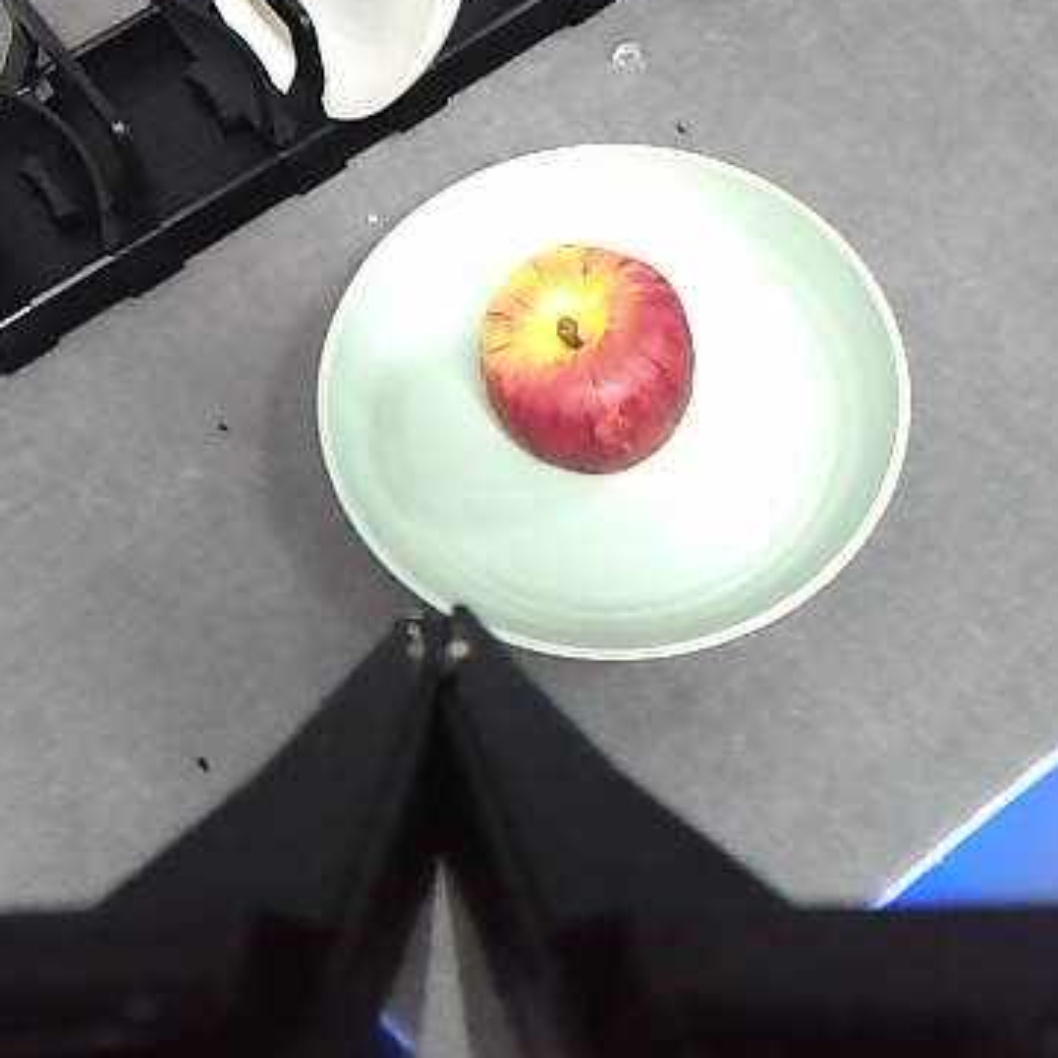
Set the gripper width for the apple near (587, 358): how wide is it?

6.7cm.

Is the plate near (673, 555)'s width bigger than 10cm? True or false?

True.

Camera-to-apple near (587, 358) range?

41.5cm.

